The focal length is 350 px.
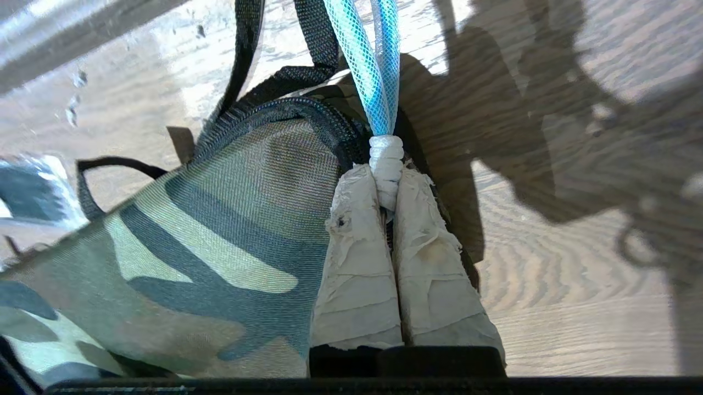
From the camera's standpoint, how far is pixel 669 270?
1.000ft

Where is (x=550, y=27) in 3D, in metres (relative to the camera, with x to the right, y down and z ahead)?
(0.139, -0.121, 0.247)

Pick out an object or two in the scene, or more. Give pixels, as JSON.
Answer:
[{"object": "white knot", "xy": [386, 159]}, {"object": "blue mesh cord", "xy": [373, 66]}]

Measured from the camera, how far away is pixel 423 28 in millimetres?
265

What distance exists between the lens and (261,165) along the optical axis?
144 mm

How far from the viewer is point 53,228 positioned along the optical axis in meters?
0.449

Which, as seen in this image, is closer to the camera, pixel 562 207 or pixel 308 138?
pixel 308 138

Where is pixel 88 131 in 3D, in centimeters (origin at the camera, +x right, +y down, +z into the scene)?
(-28.0, -7.2, 37.1)

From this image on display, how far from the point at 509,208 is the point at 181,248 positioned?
262 millimetres

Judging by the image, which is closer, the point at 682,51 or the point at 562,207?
the point at 682,51

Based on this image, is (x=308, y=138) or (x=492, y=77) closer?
(x=308, y=138)

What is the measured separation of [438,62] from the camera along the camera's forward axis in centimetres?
27.3

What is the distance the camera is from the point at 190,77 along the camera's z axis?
1.045ft

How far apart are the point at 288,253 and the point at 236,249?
28mm

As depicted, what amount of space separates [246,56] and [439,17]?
16.0 cm

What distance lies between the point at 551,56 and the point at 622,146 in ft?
0.301

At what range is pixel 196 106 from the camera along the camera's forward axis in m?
0.330

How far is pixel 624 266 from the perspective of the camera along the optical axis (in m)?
0.312
